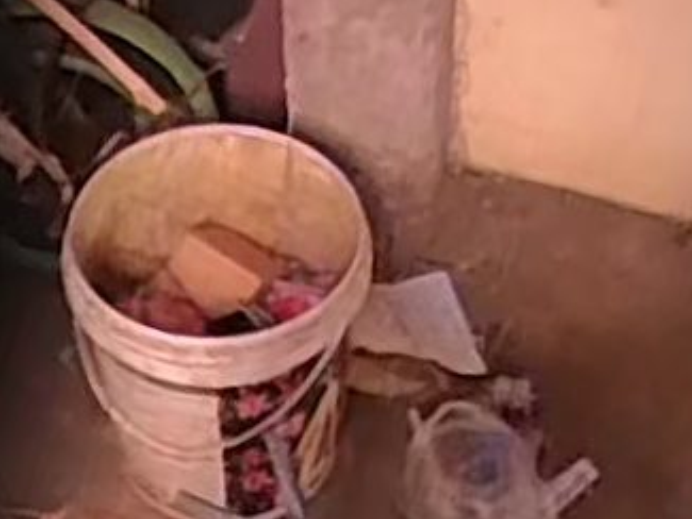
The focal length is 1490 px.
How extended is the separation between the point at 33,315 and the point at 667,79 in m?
0.866

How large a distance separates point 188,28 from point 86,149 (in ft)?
0.718

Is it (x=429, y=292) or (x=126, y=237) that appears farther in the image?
(x=429, y=292)

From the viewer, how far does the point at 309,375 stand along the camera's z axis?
1511 millimetres

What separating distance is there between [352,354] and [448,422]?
154mm

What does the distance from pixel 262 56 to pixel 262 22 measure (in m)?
0.063

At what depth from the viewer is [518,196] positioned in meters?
2.022

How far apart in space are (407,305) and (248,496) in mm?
367

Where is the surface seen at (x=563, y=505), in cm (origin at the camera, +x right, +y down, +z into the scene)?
(25.5, 28.9, 174.5)

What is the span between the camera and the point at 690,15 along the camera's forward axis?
1805 millimetres

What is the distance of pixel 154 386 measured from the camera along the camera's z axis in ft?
5.009

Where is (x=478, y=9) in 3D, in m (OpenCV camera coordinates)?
(0.162, -0.307, 1.822)

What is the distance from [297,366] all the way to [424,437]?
35.1 centimetres

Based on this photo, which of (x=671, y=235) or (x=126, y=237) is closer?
(x=126, y=237)

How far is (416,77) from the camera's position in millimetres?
1713

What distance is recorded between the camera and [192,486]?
161.9cm

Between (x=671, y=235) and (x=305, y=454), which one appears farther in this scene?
(x=671, y=235)

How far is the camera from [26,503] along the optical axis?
1.799 meters

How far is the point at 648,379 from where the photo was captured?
6.108 ft

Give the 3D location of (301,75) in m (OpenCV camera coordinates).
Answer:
(-0.052, -0.214, 1.729)

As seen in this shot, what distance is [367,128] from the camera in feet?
5.890
